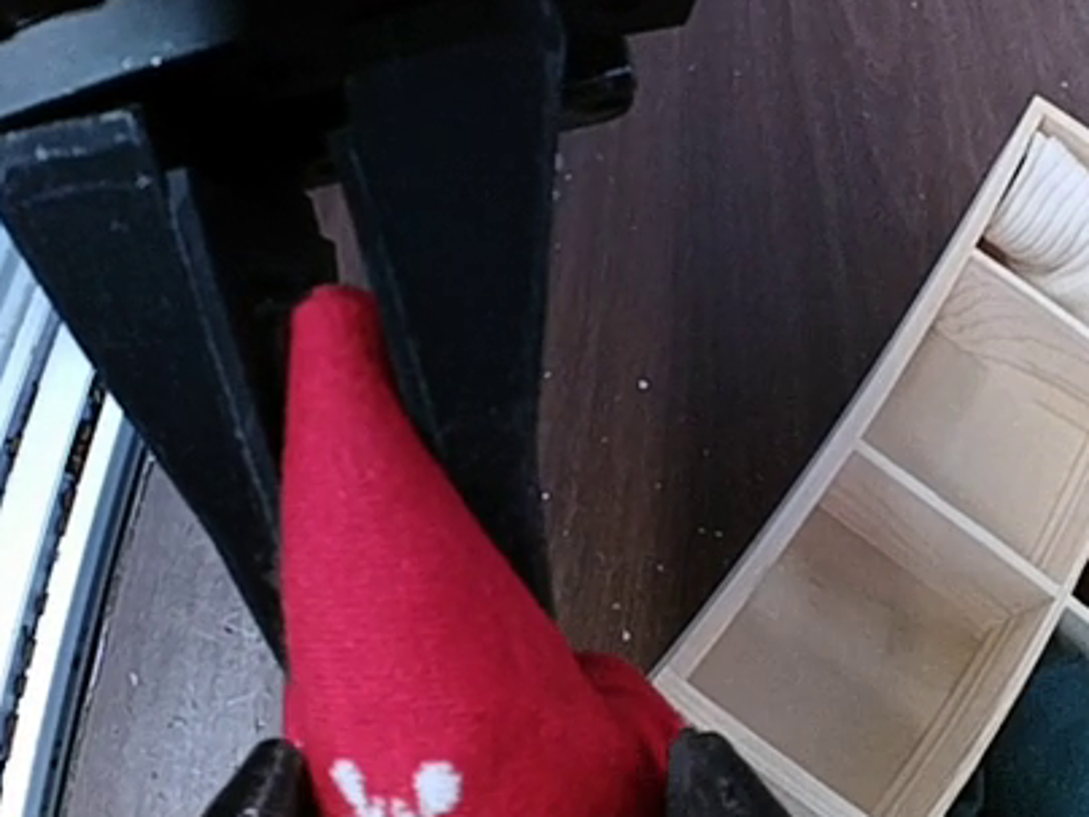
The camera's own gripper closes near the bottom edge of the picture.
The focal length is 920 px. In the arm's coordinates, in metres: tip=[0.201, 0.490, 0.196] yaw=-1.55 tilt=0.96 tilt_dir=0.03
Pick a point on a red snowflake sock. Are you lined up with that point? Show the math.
Red snowflake sock: at (491, 761)
Spot straight below the gripper: (489, 783)
Gap right in the image ≈ 0.001 m
Gap up in the image ≈ 0.001 m
Image right, in the arm's axes = (cos(yaw), sin(yaw)) = (cos(-1.55), sin(-1.55)) = (0.021, -1.000)
Image up, in the arm's axes = (-sin(yaw), cos(yaw)) = (1.000, 0.021)
Move = gap right * image right + gap up * image up = 0.001 * (0.021, -1.000) + 0.001 * (1.000, 0.021) = (0.001, -0.001) m
Goal = tip + move = (0.201, 0.490) + (0.001, -0.001) = (0.202, 0.489) m
Length of the move = sqrt(0.001^2 + (-0.001)^2) = 0.001 m
Lined up (within 0.02 m)? 0.001 < 0.02, so yes
